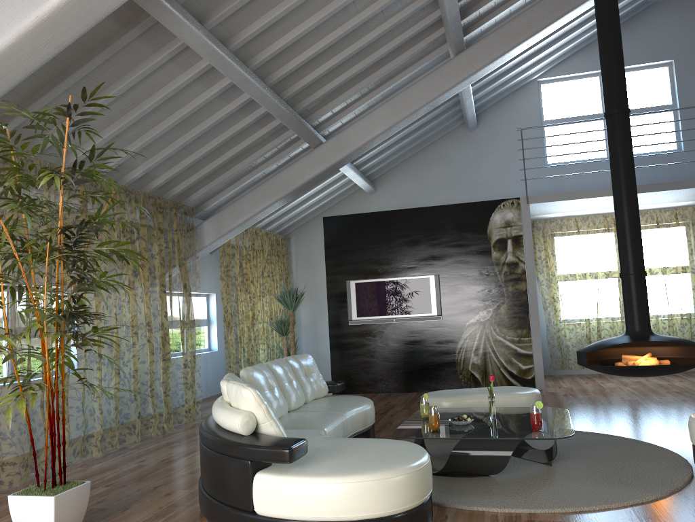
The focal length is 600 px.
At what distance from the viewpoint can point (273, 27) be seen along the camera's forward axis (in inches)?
206

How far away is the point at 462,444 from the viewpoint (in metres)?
4.00

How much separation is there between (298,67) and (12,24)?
309 cm

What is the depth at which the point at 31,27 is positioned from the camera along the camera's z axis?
126 inches

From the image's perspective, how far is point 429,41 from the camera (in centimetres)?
684

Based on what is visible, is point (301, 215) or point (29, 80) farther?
point (301, 215)

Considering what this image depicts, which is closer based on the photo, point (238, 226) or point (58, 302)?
point (58, 302)

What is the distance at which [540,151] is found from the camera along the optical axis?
985cm

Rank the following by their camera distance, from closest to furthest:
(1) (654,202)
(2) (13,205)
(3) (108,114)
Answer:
(2) (13,205) → (3) (108,114) → (1) (654,202)

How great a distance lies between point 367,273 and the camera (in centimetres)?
872

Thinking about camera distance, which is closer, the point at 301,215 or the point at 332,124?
the point at 332,124

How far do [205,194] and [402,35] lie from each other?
302 centimetres

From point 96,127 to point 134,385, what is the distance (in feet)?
26.0

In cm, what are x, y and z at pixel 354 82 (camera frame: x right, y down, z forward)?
(8, -206, 695)

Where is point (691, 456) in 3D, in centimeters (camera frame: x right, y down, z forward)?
(245, 139, 428)

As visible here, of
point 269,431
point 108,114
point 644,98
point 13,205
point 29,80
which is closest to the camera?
point 13,205

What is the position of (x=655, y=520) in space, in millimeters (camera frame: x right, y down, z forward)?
(1577, 1330, 3084)

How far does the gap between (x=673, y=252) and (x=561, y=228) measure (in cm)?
289

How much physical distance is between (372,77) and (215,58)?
8.65 ft

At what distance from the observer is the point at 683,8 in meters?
9.46

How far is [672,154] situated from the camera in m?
9.35

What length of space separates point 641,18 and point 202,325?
28.0 ft

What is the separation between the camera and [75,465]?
200 inches
